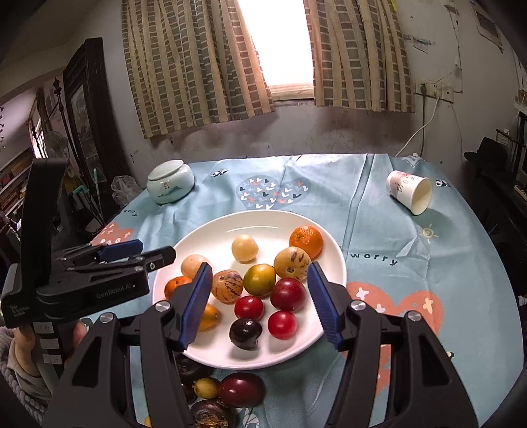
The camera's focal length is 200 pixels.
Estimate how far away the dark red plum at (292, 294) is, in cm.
21.1
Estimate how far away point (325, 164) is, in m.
0.492
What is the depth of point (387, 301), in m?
0.195
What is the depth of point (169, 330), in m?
0.066
